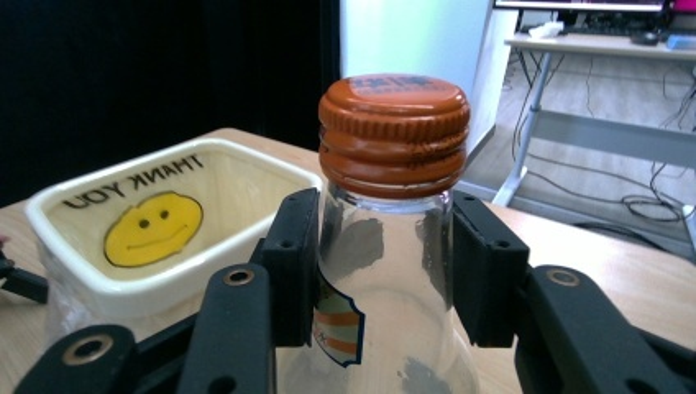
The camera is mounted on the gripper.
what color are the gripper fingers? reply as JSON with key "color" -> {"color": "black"}
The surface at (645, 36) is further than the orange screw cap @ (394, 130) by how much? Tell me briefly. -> Something like 112.9 cm.
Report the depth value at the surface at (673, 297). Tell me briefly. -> 36.7 cm, roughly.
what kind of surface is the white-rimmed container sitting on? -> light wood-look tabletop
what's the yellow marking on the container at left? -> a smiley face
